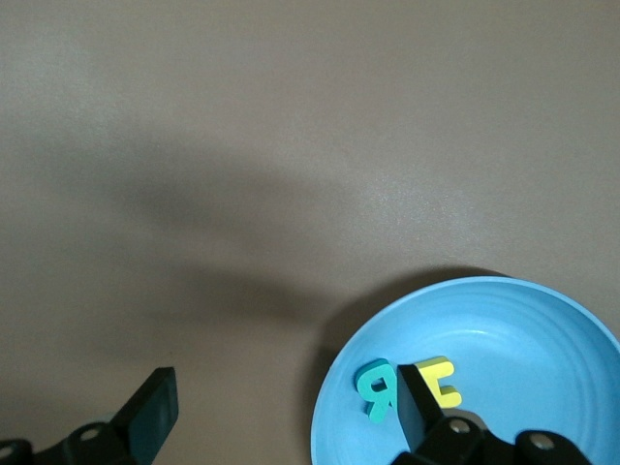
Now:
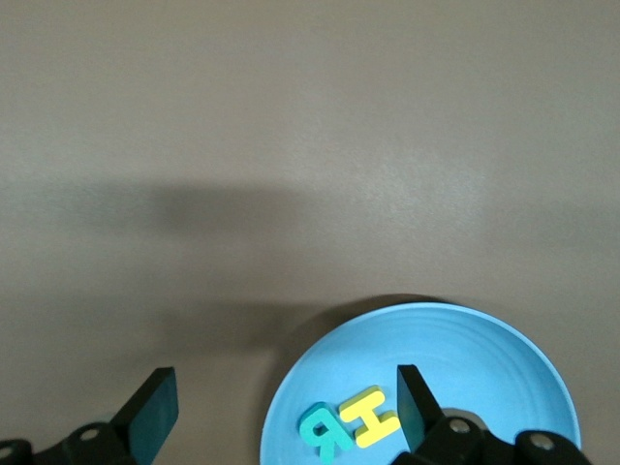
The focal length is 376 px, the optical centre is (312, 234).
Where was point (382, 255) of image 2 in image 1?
[488, 226]
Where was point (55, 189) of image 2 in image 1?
[176, 63]
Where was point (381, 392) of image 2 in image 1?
[450, 363]
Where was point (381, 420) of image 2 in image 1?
[442, 393]
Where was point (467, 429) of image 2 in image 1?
on the gripper
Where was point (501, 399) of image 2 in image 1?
[563, 404]
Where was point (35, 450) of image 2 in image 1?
on the gripper
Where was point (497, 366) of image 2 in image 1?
[570, 369]
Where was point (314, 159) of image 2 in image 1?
[450, 110]
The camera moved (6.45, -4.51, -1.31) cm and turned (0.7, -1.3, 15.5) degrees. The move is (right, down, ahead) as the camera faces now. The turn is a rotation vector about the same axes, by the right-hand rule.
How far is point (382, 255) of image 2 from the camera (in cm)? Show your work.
In image 1: (488, 226)
Lens distortion: small
Corrected for the turn = (488, 226) rotated by (-0.7, 1.3, -15.5) degrees = (490, 182)
Disparity in x = 490 − 382 = 108 px
Pixels from centre = 490 − 312 = 178 px
Depth = (focal length × move right − pixels from centre × move ahead) ÷ disparity = (376 × 6.45 − 178 × (-1.31)) ÷ 108 = (2425.2 − (-233.18)) ÷ 108 = 2658.38 ÷ 108 = 24.6 cm
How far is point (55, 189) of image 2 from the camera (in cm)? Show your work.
In image 1: (176, 63)
Lens distortion: small
Corrected for the turn = (176, 63) rotated by (-0.7, 1.3, -15.5) degrees = (147, 111)
Disparity in x = 147 − 55 = 92 px
Pixels from centre = 147 − 312 = -165 px
Depth = (focal length × move right − pixels from centre × move ahead) ÷ disparity = (376 × 6.45 − (-165) × (-1.31)) ÷ 92 = (2425.2 − 216.15) ÷ 92 = 2209.05 ÷ 92 = 24.0 cm
